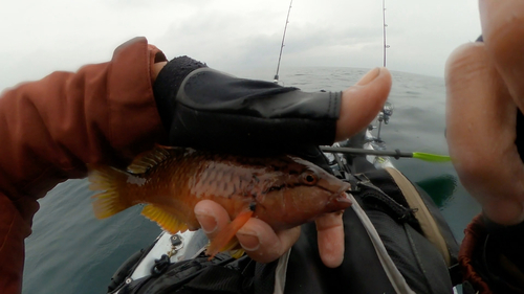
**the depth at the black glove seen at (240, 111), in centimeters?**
22.8 cm

